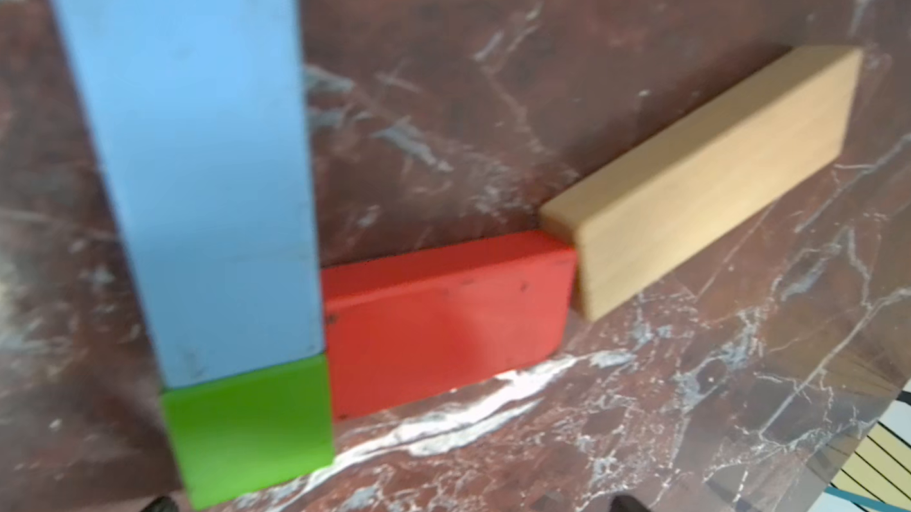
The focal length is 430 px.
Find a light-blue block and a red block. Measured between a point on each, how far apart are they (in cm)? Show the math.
Light-blue block: at (180, 29), depth ≈ 5.6 cm
Red block: at (437, 318), depth ≈ 9.3 cm
Difference across the image ≈ 5.4 cm
Depth difference = 9.3 − 5.6 = 3.7 cm
Total distance = √(difference across the image² + depth difference²) = √(5.4² + 3.7²) = 6.5 cm
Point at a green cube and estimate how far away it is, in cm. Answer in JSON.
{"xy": [249, 426], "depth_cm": 8.4}
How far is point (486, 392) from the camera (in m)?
0.133
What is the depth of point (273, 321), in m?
0.078
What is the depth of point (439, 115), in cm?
9.0
